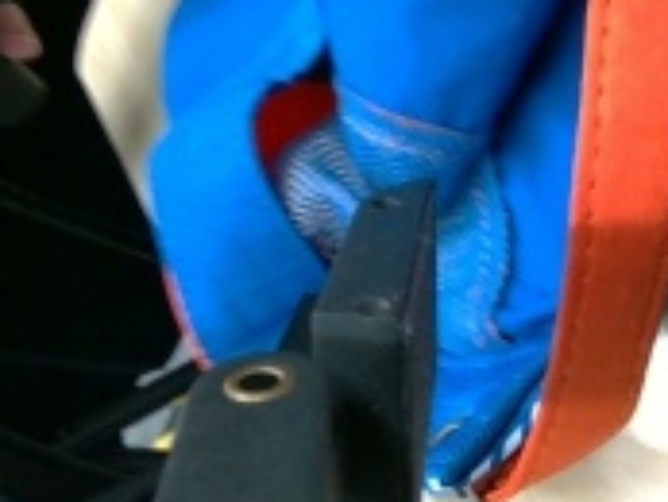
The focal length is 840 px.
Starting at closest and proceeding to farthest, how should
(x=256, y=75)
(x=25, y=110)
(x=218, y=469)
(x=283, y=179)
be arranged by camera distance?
(x=218, y=469), (x=283, y=179), (x=256, y=75), (x=25, y=110)

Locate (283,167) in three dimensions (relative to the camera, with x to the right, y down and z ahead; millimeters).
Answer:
(-9, -17, 173)

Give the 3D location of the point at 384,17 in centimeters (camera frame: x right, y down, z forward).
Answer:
(0.9, -4.1, 14.5)

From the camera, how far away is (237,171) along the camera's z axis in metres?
0.173

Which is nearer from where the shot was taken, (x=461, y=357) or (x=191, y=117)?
(x=461, y=357)

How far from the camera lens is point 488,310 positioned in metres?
0.144

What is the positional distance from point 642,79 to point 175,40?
0.185m

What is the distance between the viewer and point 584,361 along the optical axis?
0.094 metres

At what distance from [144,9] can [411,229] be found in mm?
323

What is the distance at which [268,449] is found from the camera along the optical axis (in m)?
0.065

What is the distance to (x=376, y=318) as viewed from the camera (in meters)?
0.074

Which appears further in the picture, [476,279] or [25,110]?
[25,110]

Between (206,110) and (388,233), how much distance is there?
0.102m

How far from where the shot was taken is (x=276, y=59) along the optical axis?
0.652 feet

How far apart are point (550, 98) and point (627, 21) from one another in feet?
0.212

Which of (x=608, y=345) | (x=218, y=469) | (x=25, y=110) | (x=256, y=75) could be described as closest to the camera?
(x=218, y=469)

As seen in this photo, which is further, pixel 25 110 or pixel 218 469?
pixel 25 110

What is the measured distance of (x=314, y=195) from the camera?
0.550ft

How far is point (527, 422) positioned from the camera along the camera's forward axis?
132 mm

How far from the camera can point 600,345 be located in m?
0.093

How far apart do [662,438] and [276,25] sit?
0.140 metres

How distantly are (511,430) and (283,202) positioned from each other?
0.065 meters

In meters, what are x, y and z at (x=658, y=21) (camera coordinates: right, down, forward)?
(0.031, -0.022, 0.076)
